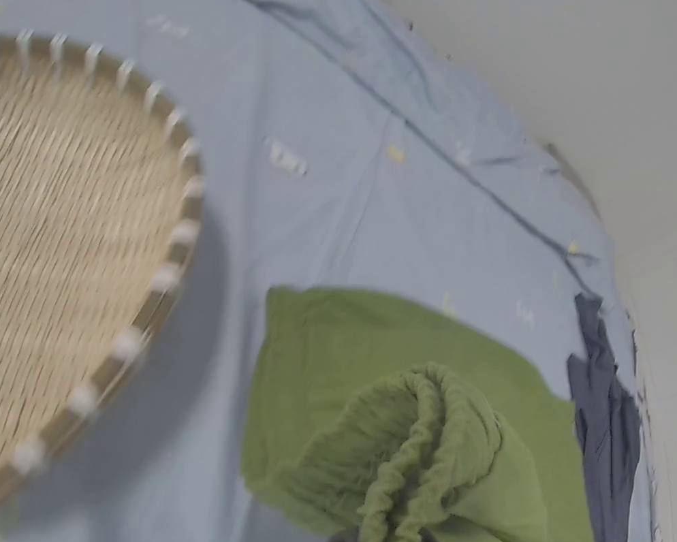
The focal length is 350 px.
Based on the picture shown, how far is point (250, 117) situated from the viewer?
0.353 meters

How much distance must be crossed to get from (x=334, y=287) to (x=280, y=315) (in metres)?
0.059

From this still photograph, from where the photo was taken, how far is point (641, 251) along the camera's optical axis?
106.0 centimetres

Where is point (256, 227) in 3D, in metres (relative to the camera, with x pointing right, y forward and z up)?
(-0.066, 0.289, 0.036)

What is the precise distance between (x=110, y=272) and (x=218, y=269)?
0.075 meters

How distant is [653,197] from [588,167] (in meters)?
0.359

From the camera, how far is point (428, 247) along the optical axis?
420mm

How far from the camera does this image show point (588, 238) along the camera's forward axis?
0.758 metres

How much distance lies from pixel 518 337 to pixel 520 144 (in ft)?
1.522

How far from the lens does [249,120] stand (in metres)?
0.349

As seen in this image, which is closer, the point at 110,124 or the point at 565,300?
the point at 110,124

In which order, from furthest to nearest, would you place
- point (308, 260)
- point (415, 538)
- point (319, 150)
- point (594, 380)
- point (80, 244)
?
point (594, 380)
point (319, 150)
point (308, 260)
point (80, 244)
point (415, 538)

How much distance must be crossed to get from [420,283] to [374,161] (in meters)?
0.170

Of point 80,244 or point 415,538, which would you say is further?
point 80,244

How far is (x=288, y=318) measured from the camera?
0.246m

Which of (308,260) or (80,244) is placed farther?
(308,260)

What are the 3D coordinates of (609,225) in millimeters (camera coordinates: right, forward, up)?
(1193, 1329, 262)

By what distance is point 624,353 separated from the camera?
0.779 metres

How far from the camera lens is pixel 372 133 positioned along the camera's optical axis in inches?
18.67

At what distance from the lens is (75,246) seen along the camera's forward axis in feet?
0.648

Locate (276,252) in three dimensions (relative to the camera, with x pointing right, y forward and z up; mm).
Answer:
(-50, 289, 16)

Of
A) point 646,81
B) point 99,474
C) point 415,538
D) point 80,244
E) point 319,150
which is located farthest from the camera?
point 646,81

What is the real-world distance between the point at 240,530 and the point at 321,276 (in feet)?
0.665
